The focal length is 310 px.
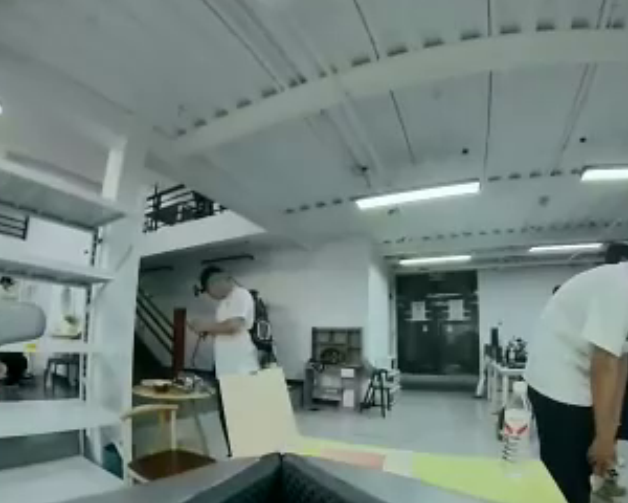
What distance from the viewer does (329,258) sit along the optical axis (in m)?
5.331

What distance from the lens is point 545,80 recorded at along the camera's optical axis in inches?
78.84

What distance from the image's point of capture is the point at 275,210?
435.8cm

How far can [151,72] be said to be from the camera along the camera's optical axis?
6.614 feet

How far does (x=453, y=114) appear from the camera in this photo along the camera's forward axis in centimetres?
251.1

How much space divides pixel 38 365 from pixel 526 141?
6599 millimetres

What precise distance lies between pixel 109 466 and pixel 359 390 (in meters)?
3.506

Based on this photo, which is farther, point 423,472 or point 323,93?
point 323,93

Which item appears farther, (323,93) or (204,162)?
(204,162)

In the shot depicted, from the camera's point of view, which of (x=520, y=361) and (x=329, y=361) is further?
(x=329, y=361)

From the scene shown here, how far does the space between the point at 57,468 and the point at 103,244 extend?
1603 mm

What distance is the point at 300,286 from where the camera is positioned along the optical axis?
211.61 inches

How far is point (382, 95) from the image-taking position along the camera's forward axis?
7.817ft

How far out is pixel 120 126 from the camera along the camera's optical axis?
225.6 cm

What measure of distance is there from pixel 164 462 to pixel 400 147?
10.405ft

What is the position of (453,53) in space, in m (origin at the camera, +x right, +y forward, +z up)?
(0.887, 1.828, 1.275)

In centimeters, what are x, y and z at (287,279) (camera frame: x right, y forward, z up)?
(-45.6, 549.0, -48.9)

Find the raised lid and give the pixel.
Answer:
(256, 405)
